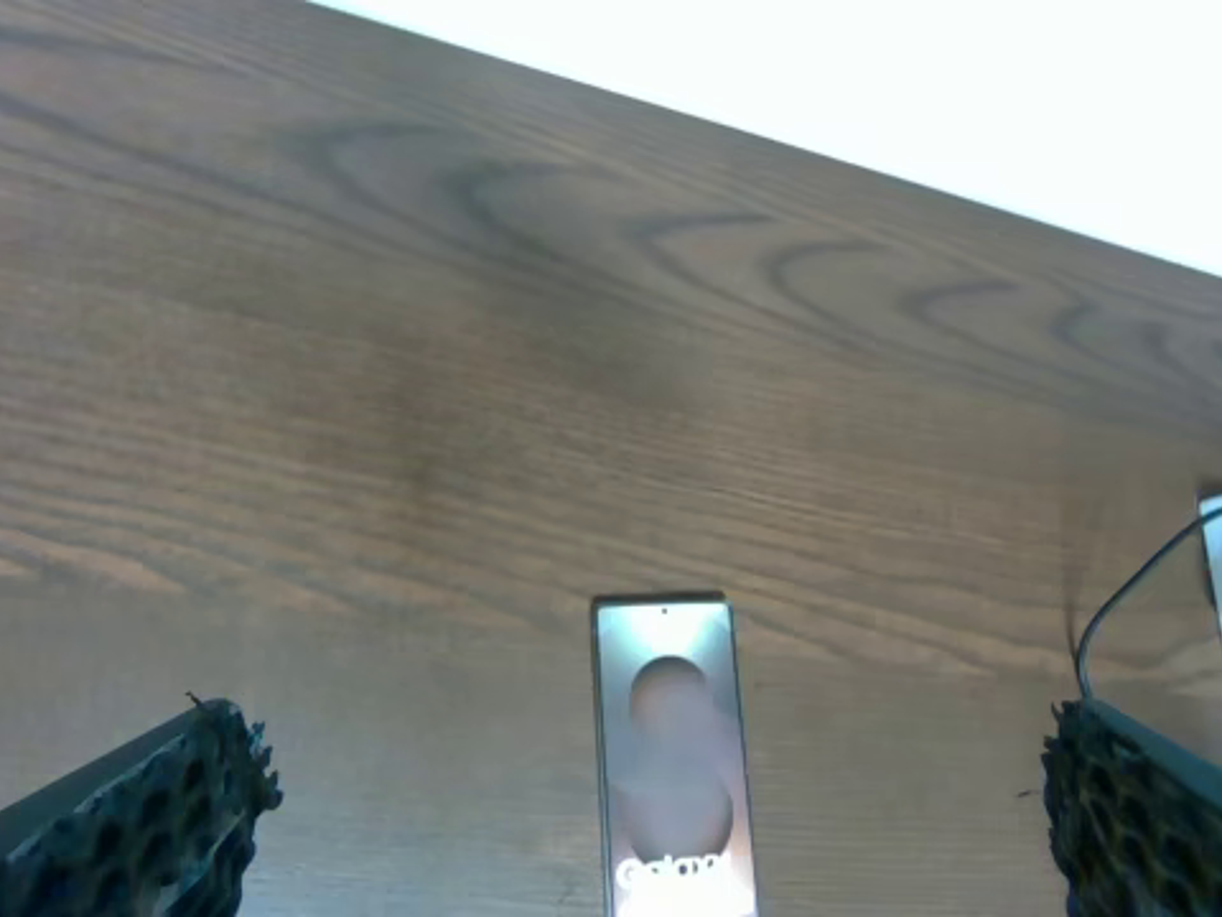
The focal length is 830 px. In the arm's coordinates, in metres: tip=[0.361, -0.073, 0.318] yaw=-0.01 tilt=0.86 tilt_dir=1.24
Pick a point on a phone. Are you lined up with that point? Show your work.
Phone: pixel (678, 854)
Going straight down, the gripper lands at: (392, 755)
Gap right in the picture ≈ 0.142 m
Gap up in the picture ≈ -0.045 m
Picture right, in the arm's axes = (cos(yaw), sin(yaw)) = (cos(-0.01), sin(-0.01)) = (1.000, -0.010)
Picture up, in the arm's axes = (-sin(yaw), cos(yaw)) = (0.010, 1.000)
Move = gap right × picture right + gap up × picture up = 0.142 × (1.000, -0.010) + (-0.045) × (0.010, 1.000) = (0.142, -0.046) m
Goal = tip + move = (0.361, -0.073) + (0.142, -0.046) = (0.503, -0.119) m
Length of the move = √(0.142² + (-0.046)²) = 0.149 m
Lined up (within 0.02 m)? 0.149 ≥ 0.02, so no
